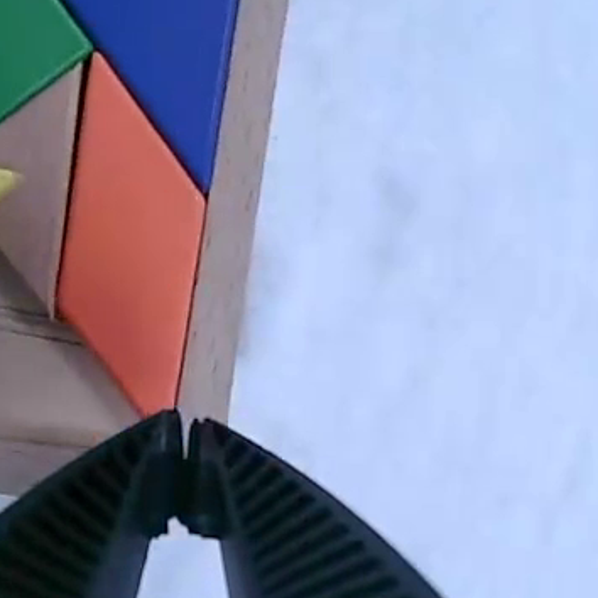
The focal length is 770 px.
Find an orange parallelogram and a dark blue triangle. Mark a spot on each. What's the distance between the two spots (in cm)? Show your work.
Orange parallelogram: pixel (132, 255), depth: about 15.7 cm
Dark blue triangle: pixel (151, 21), depth: about 15.3 cm
Offset across the image: about 4.7 cm
Depth offset = 15.7 - 15.3 = 0.4 cm
Straight-line distance = sqrt(offset across the image^2 + depth offset^2) = sqrt(4.7^2 + 0.4^2) = 4.7 cm
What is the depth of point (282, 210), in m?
0.16
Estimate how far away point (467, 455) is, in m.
0.17
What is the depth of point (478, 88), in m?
0.17
